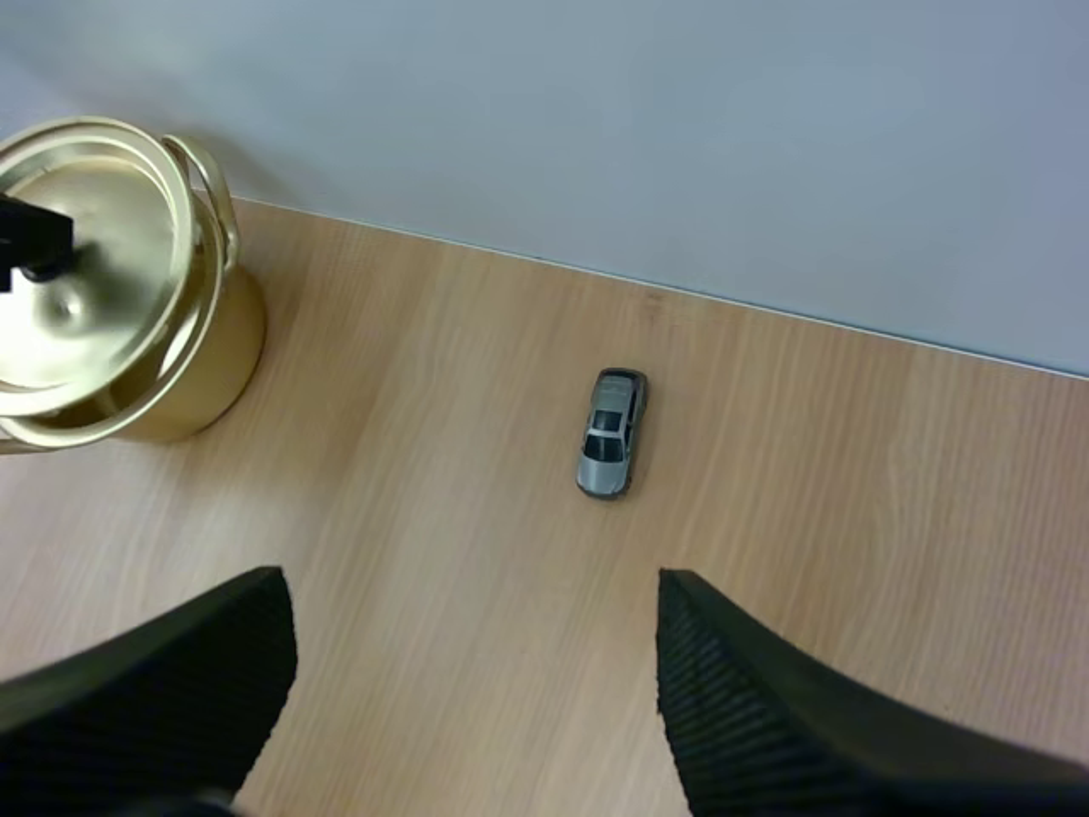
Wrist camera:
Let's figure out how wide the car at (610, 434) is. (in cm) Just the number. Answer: 2.4
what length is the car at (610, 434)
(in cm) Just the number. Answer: 6.5
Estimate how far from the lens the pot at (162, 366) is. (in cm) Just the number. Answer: 33.5
